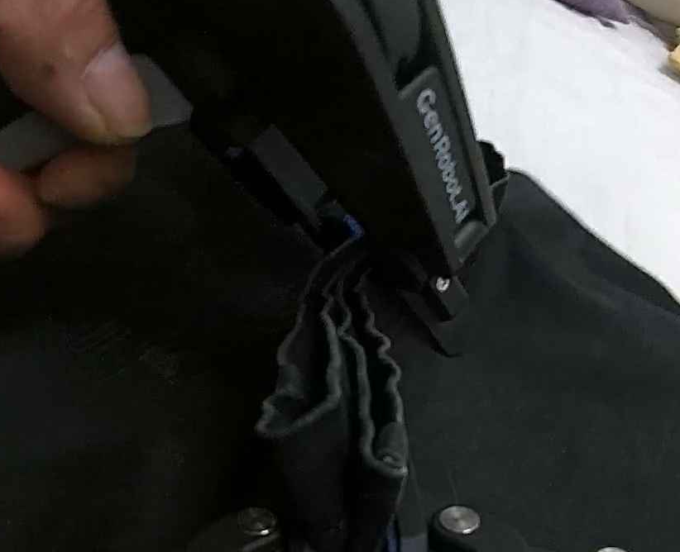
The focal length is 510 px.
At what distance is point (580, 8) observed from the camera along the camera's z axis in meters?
0.886

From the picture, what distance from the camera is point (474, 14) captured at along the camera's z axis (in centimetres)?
60.3

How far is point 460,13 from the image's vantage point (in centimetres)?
58.4

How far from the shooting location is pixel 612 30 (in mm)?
854
